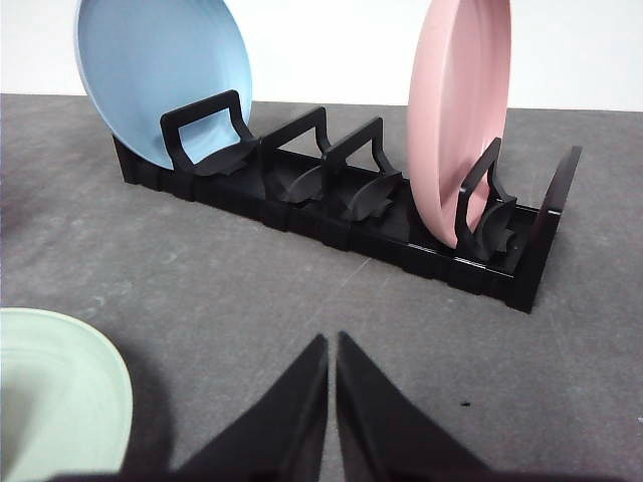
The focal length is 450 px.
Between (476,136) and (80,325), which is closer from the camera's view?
(80,325)

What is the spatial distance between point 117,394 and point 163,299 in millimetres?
95

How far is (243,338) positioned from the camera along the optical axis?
0.288 meters

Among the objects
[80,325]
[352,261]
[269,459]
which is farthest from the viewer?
[352,261]

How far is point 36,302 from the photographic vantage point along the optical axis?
315 mm

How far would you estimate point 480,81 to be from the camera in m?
0.384

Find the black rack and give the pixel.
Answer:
(402,236)

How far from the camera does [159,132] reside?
0.444 meters

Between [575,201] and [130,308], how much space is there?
0.406 m

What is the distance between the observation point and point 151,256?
36.1 centimetres

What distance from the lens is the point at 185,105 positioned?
43.5 cm

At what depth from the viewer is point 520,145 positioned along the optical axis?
0.566 metres

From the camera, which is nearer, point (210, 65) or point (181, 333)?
point (181, 333)

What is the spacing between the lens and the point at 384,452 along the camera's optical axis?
0.071 metres

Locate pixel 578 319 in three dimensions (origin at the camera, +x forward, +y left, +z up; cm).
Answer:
(30.5, -16.6, -5.4)

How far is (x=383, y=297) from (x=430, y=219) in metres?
0.068

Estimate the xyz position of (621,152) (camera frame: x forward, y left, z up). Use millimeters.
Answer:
(549, -350, 106)

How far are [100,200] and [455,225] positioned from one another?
13.05 inches
